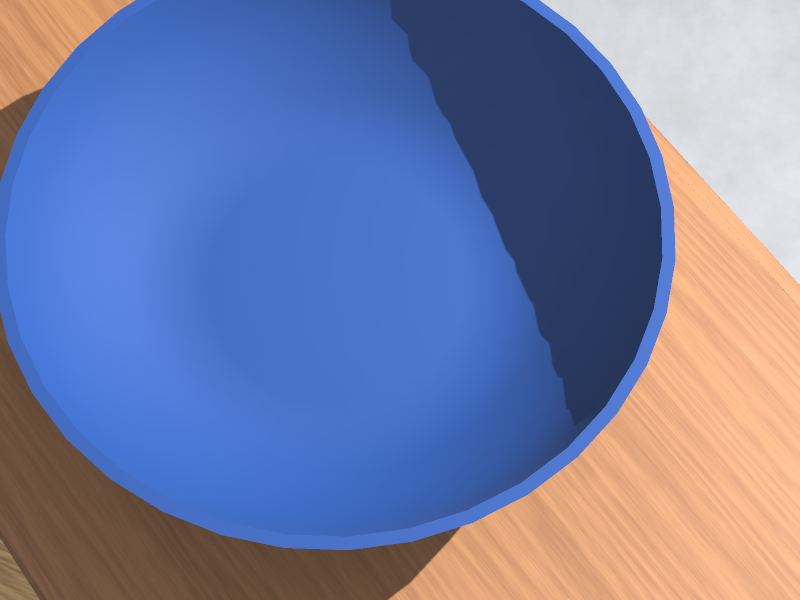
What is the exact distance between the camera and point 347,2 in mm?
455

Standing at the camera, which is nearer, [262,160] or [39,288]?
[39,288]

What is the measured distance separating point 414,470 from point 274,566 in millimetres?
39

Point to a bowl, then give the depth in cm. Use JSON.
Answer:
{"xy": [334, 259], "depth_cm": 44.7}

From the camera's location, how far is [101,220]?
440 mm

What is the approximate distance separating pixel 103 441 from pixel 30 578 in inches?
22.45

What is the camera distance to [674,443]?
431mm

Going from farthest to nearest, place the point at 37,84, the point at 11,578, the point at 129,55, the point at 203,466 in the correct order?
the point at 11,578, the point at 37,84, the point at 129,55, the point at 203,466

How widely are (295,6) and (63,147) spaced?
69mm

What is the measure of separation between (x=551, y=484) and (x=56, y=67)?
16.9cm

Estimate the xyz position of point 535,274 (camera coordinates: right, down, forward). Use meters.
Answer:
(0.033, -0.006, 0.442)

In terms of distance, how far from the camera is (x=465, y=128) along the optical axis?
0.457 meters

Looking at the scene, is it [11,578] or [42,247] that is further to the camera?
[11,578]

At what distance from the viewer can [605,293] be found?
0.427 meters

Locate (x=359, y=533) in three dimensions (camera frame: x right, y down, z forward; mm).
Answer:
(-9, 50, 387)

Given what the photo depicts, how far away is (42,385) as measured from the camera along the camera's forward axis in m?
0.398

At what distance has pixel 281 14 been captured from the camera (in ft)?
1.494

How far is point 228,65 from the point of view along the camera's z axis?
45.6 cm
